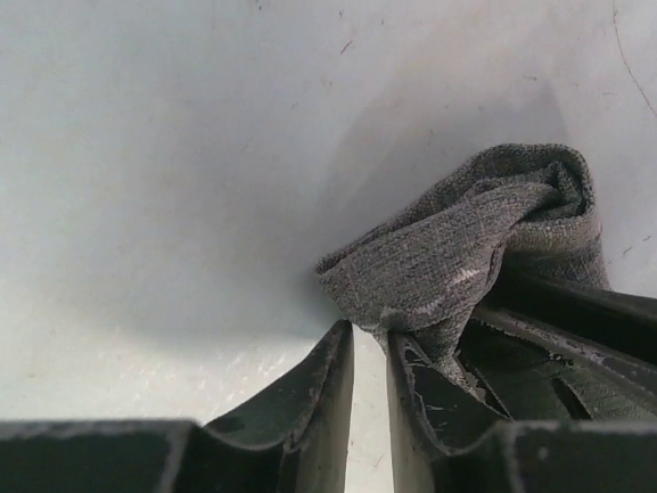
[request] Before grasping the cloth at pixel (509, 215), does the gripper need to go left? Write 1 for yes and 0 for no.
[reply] 0
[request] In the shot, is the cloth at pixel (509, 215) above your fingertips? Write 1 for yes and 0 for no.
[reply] 1
